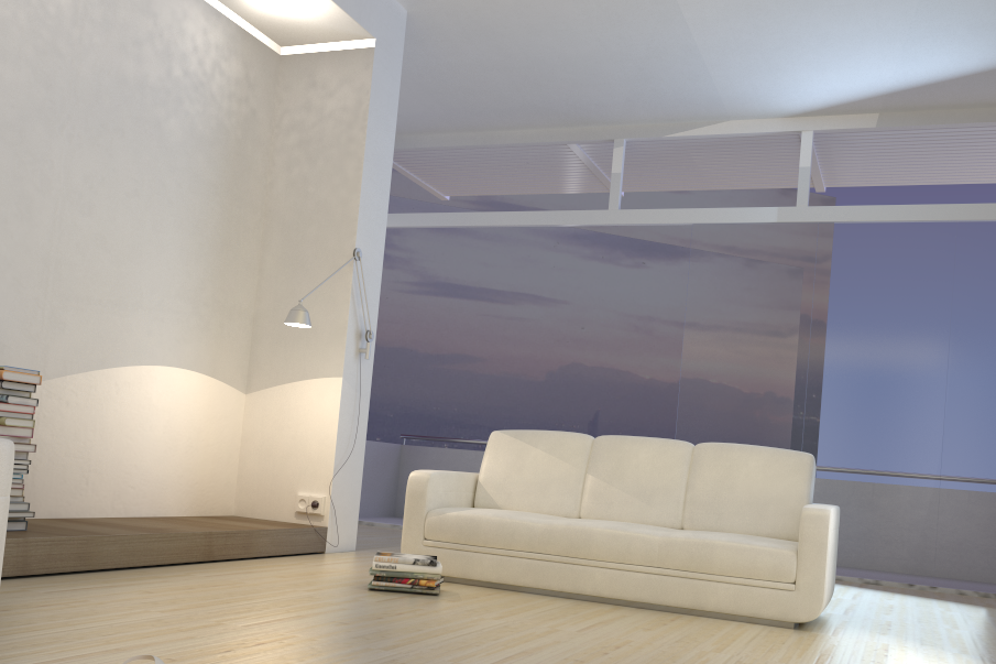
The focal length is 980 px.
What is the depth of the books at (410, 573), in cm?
461.4
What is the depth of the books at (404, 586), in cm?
461.1
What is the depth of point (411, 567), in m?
4.596
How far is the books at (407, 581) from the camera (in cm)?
461.0
